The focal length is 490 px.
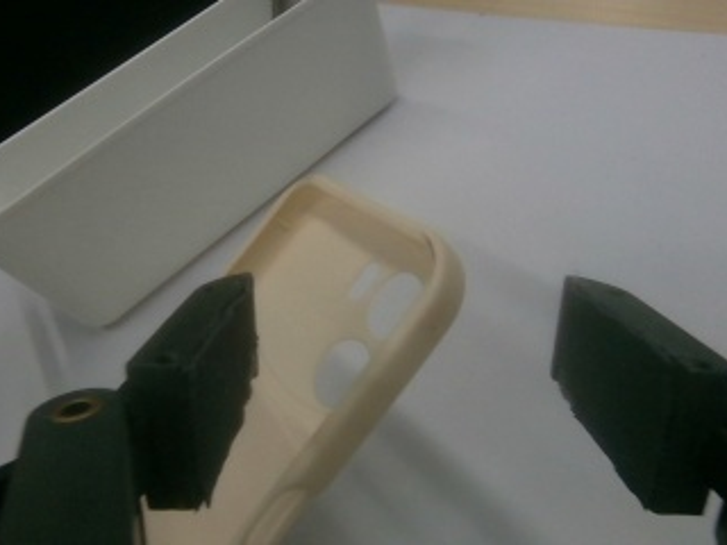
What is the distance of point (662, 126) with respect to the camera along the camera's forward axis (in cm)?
25.4

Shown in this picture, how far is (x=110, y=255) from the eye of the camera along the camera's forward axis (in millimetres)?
271

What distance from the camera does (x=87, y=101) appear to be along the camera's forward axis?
312 millimetres

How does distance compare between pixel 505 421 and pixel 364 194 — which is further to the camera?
pixel 364 194

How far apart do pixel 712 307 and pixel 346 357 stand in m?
0.145

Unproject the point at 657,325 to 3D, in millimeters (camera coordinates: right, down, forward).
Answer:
(46, 8, 76)

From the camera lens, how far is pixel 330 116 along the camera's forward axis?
31.9 cm

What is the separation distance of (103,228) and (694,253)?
0.281m

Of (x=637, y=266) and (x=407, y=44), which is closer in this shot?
(x=637, y=266)

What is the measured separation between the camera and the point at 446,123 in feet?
1.035

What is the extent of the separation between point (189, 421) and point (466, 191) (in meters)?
0.227

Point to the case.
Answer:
(357, 307)

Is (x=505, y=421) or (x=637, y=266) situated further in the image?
(x=637, y=266)

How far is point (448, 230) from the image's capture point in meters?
0.256

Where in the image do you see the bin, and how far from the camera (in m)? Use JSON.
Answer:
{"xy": [176, 146], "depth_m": 0.265}

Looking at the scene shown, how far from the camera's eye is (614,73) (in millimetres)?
293

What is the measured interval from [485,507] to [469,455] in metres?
0.019

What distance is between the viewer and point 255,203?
1.029ft

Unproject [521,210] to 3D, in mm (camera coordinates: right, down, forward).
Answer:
(79, -31, 248)
